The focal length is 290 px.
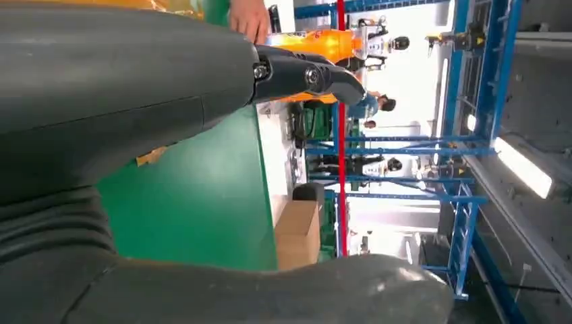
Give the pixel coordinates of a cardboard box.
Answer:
(297,233)

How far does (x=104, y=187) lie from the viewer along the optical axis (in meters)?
0.349
